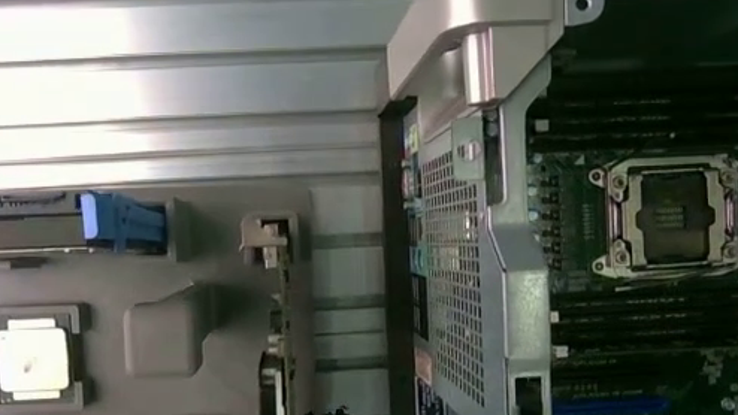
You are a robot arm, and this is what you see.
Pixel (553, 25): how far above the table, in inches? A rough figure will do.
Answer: 6 inches.
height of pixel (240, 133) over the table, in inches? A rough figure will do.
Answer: 0 inches.
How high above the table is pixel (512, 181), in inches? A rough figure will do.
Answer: 6 inches.
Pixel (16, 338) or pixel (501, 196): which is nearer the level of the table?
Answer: Pixel (16, 338).
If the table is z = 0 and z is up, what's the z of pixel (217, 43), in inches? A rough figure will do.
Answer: 0 inches.
